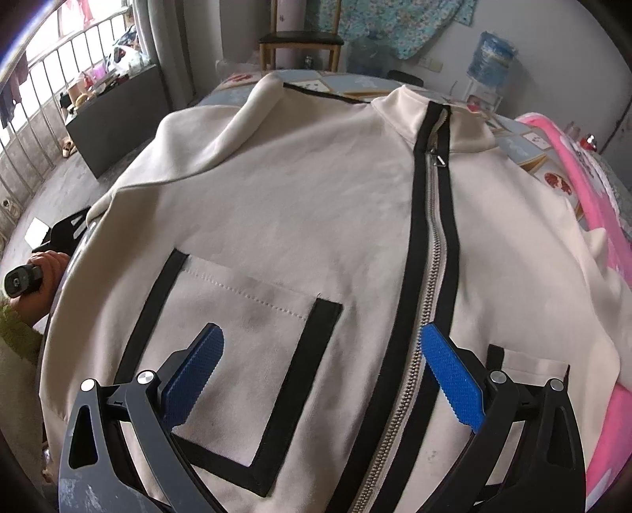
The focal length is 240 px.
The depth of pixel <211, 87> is 41.5 in.
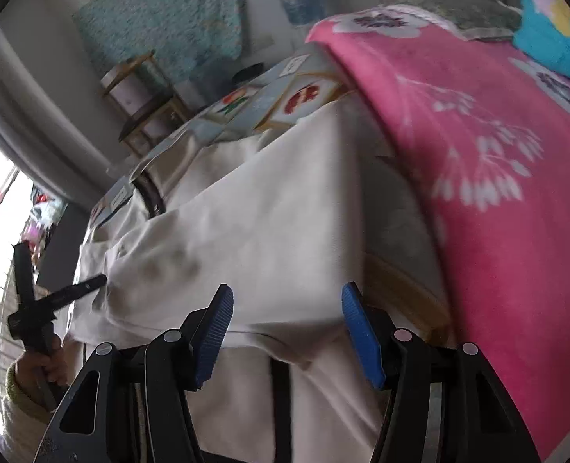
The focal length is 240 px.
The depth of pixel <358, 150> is 7.9 in.
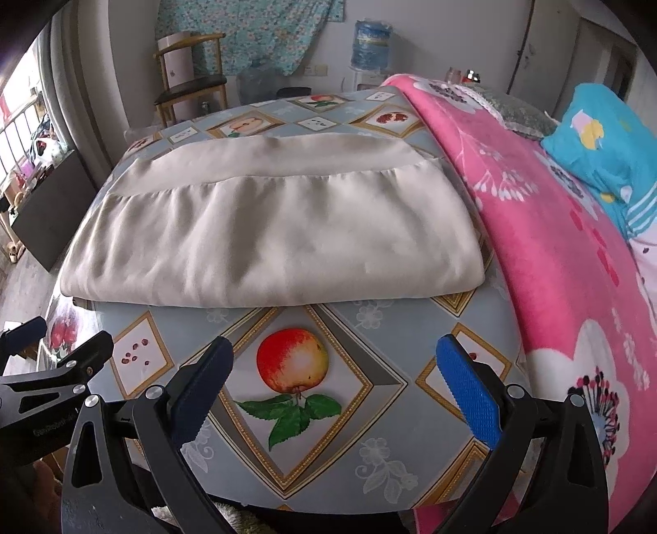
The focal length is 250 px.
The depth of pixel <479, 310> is 8.2 in.
